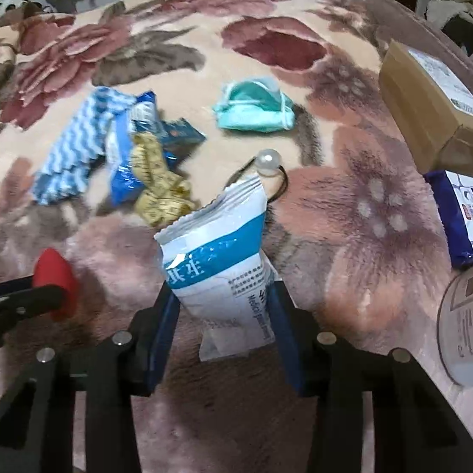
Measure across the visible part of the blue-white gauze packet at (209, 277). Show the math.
Real size: about 4.2 cm
Edges: (173, 291), (266, 257)
Size in pixels = sqrt((266 - 173)^2 + (291 - 257)^2) = 99 px
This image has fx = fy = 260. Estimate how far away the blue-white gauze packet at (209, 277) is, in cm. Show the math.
Depth = focal length * real size / size in pixels = 260 * 4.2 / 99 = 11.0 cm
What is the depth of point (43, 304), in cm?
14.0
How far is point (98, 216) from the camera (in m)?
0.229
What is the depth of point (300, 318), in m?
0.089
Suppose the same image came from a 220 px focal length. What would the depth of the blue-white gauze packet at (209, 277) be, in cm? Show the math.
Depth = focal length * real size / size in pixels = 220 * 4.2 / 99 = 9.3 cm
